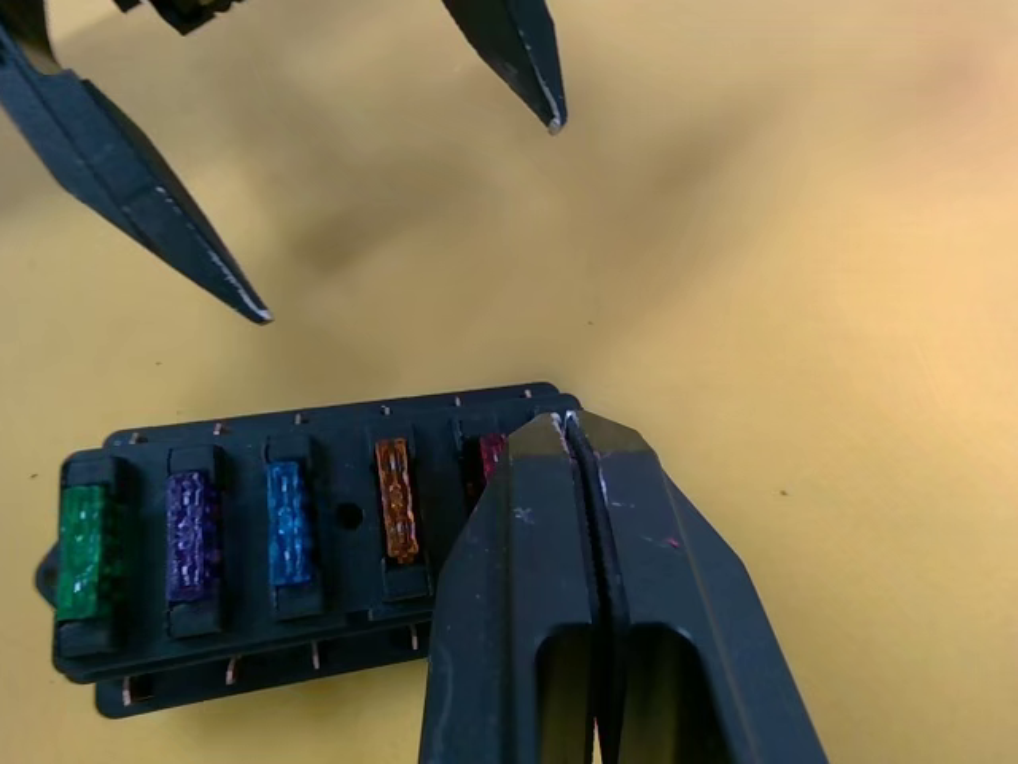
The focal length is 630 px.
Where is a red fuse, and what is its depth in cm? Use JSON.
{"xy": [390, 452], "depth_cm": 11.0}
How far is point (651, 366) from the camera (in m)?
0.141
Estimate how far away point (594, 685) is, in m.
0.061
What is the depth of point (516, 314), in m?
0.150
